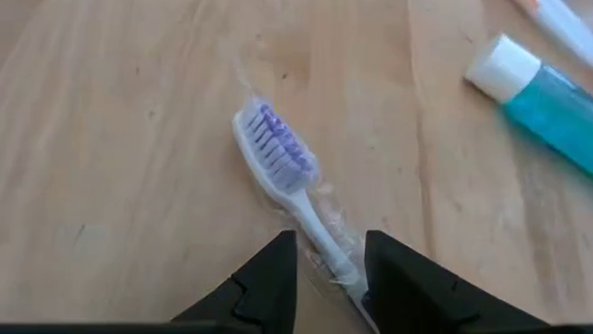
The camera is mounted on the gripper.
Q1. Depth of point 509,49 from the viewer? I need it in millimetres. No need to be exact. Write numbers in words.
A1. one hundred fifty millimetres

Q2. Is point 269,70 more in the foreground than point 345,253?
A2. no

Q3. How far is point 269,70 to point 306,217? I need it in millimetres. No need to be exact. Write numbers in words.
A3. fifty-six millimetres

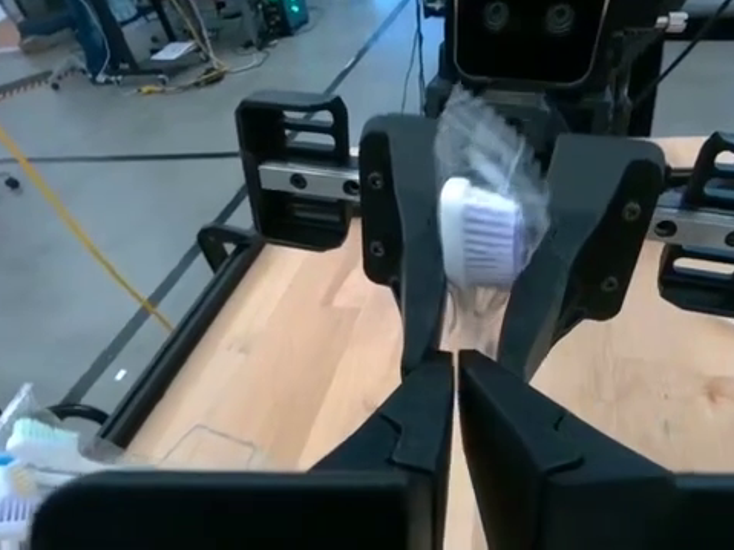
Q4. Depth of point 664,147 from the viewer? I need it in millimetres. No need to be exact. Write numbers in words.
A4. five hundred eighty-six millimetres

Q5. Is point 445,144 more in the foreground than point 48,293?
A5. yes

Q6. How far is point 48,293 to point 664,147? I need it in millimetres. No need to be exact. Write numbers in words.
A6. two thousand three hundred thirty-four millimetres

